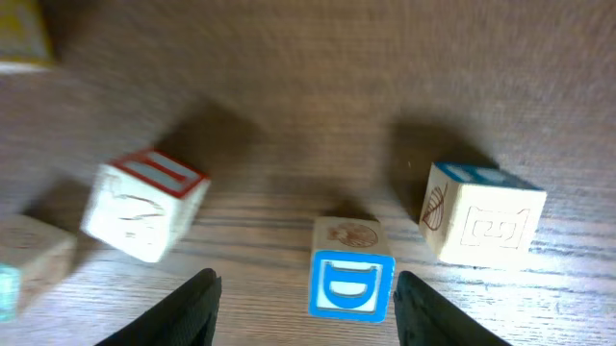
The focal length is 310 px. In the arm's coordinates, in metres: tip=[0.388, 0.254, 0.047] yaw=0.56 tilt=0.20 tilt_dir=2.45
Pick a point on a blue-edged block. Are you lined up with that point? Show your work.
Blue-edged block: pixel (351, 278)
Where the gripper would land: (308, 252)
Gap right in the image: about 0.016 m
Gap up in the image: about -0.009 m
Image right, in the arm's axes = (cos(yaw), sin(yaw)) = (cos(0.56), sin(0.56)) = (0.847, 0.531)
Image up, in the arm's axes = (-sin(yaw), cos(yaw)) = (-0.531, 0.847)
Move = gap right * image right + gap up * image up = 0.016 * (0.847, 0.531) + (-0.009) * (-0.531, 0.847) = (0.018, 0.001) m
New position = tip + move = (0.388, 0.254) + (0.018, 0.001) = (0.406, 0.255) m
Distance to move = sqrt(0.018^2 + 0.001^2) = 0.018 m
Lined up (within 0.02 m)? 0.018 < 0.02, so yes
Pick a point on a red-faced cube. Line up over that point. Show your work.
Red-faced cube: pixel (148, 192)
Where the gripper would land: (308, 252)
Gap right in the image: about -0.057 m
Gap up in the image: about 0.023 m
Image right, in the arm's axes = (cos(yaw), sin(yaw)) = (cos(0.56), sin(0.56)) = (0.847, 0.531)
Image up, in the arm's axes = (-sin(yaw), cos(yaw)) = (-0.531, 0.847)
Move = gap right * image right + gap up * image up = -0.057 * (0.847, 0.531) + 0.023 * (-0.531, 0.847) = (-0.060, -0.011) m
New position = tip + move = (0.388, 0.254) + (-0.060, -0.011) = (0.328, 0.243) m
Distance to move = sqrt((-0.060)^2 + (-0.011)^2) = 0.061 m
Already lined up (within 0.02 m)? 0.061 >= 0.02, so no
